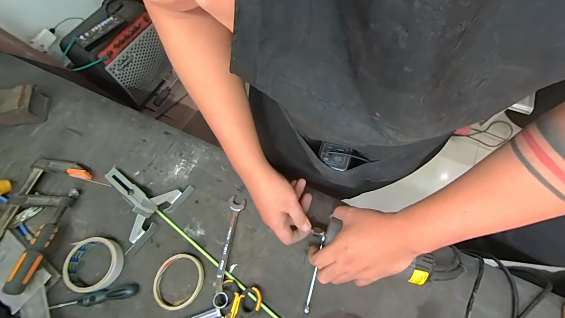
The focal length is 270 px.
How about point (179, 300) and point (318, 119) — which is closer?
point (318, 119)

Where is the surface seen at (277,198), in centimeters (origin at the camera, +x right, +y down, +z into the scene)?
(-0.8, 6.3, 43.8)

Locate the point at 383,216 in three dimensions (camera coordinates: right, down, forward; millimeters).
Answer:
(146, 84, 397)

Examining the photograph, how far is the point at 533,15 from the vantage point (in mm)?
136

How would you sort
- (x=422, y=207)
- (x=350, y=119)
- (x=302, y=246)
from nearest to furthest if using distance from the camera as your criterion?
(x=350, y=119), (x=422, y=207), (x=302, y=246)

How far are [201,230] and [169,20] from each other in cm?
35.6

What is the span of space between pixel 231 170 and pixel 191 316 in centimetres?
26.5

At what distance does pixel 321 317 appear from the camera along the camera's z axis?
1.480 ft

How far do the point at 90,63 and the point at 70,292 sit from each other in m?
0.716

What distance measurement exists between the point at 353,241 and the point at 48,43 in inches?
43.12

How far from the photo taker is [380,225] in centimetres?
38.9

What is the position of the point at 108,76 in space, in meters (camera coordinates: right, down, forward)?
(-0.600, -0.285, 0.943)

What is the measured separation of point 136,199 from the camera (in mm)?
528

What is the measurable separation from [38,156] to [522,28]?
0.786 m

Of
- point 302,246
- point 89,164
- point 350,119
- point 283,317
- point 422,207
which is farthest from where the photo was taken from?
point 89,164

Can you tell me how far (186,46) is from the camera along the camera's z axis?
33.1 centimetres

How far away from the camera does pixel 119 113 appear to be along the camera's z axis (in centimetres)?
63.3

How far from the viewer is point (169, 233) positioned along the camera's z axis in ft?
1.690

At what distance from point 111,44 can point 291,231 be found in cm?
89.8

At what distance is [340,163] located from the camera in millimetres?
416

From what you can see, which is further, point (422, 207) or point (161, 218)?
point (161, 218)

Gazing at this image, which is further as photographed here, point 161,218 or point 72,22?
point 72,22

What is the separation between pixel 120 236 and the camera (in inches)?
19.91
